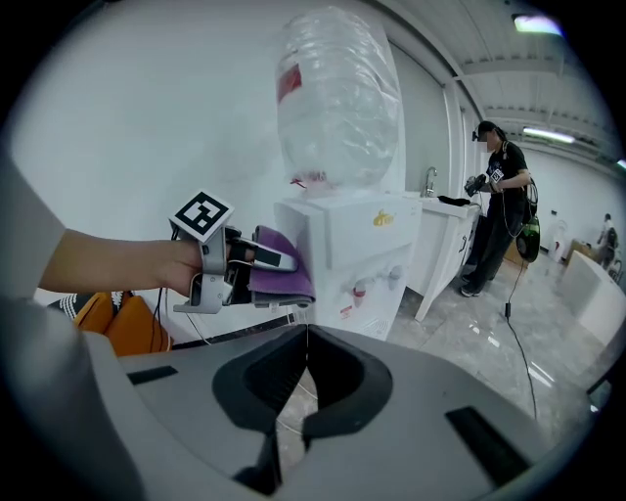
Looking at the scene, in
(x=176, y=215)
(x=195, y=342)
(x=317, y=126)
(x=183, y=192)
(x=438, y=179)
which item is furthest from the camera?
(x=438, y=179)

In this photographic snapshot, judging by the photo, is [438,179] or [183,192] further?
[438,179]

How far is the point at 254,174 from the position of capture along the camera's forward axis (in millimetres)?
580

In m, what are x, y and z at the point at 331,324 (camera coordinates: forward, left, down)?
(0.334, -0.044, 0.181)

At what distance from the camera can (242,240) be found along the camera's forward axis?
0.624ft

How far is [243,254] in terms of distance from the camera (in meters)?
0.19

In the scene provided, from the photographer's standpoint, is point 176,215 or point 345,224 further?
point 345,224

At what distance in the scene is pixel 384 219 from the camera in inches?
9.69

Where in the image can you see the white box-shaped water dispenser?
(353, 245)

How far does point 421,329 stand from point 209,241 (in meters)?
1.20

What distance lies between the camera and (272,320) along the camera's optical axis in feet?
3.09

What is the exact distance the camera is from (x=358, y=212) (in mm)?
219

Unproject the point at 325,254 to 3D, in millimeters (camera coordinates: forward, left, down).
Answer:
(232, -19, 8)

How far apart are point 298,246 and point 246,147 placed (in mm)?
572

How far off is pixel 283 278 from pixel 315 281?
0.06 meters

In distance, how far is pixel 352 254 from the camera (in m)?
0.25

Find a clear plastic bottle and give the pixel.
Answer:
(336, 99)

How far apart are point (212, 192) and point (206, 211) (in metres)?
0.52

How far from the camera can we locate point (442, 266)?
674 mm
